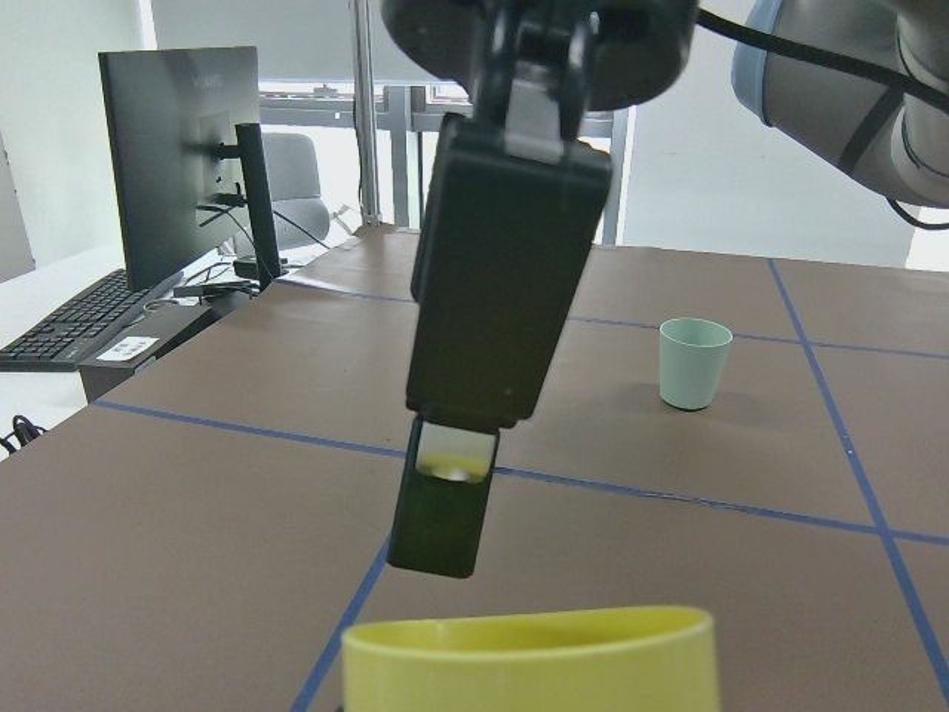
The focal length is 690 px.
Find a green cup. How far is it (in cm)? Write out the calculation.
Position in the image: (693, 344)
Edge pixels: (696, 319), (696, 410)
Apparent size = 410 - 319 = 91 px
Physical size ≈ 10.5 cm
Distance from the camera = focal length · physical size / apparent size = 690 · 10.5 / 91 = 79.6 cm
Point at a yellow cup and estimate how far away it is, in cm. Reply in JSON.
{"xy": [611, 659], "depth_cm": 9.7}
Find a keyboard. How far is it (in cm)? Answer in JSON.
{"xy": [83, 325], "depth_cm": 107.9}
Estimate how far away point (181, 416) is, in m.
0.74
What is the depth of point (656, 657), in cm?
9.8
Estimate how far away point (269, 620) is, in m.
0.49
